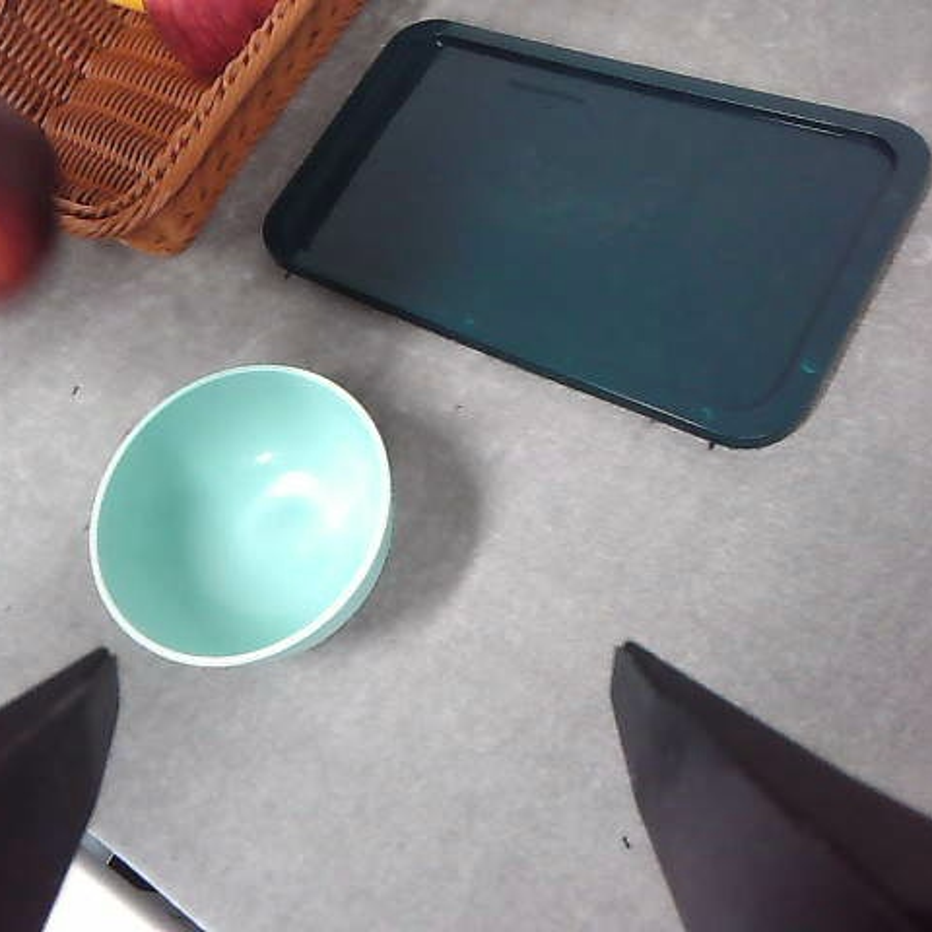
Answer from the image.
> distance camera the green bowl near <243, 503>
Use a full sentence.
The green bowl near <243, 503> has a depth from the camera of 15.1 inches.
> Let me know the length of the dark tray near <663, 241>. Use a full sentence.
The actual length of the dark tray near <663, 241> is close to 10.5 inches.
> Can you estimate how far the green bowl near <243, 503> is from the dark tray near <663, 241>? Use a full sentence.
The green bowl near <243, 503> lies at a distance from the dark tray near <663, 241> of about 8.5 inches.
